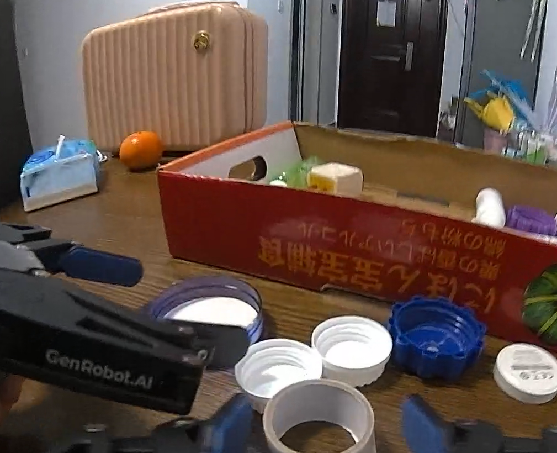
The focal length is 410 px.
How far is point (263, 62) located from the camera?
2.101ft

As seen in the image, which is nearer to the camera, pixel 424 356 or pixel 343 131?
pixel 424 356

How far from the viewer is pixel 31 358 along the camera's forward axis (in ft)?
0.337

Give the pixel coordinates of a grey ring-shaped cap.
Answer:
[322,437]

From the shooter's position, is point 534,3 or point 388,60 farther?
point 388,60

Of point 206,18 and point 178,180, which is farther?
point 206,18

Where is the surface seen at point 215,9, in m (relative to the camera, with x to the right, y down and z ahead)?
(-0.097, -0.313, 0.526)

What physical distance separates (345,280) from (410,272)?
0.143 ft

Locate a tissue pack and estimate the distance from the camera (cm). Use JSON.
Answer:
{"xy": [59, 172], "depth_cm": 46.6}

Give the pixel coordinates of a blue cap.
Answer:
(438, 338)

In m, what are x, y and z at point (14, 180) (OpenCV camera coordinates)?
(-0.397, -0.087, 0.524)

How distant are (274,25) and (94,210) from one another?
306.2 cm

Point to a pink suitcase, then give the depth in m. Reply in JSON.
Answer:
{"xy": [175, 78], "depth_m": 0.580}

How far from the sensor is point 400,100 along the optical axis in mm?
4477

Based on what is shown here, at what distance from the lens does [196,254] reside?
307 mm

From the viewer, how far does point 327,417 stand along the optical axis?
0.549 feet

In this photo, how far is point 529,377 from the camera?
0.566 feet

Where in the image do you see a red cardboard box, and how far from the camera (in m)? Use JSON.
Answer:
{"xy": [382, 244], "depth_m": 0.230}

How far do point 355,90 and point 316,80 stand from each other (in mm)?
696

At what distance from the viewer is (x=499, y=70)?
8.141 feet

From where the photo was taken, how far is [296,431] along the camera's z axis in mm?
164

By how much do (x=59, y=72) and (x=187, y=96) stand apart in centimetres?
365.9

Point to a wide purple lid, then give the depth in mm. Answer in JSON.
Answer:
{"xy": [208, 307], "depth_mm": 251}
